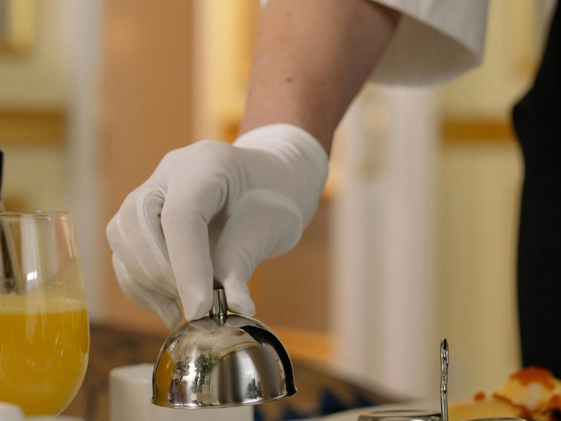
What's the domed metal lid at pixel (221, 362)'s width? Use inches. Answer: approx. 2.6 inches
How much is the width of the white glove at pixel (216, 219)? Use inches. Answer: approx. 4.2 inches
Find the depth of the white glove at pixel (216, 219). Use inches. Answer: approx. 49.8 inches
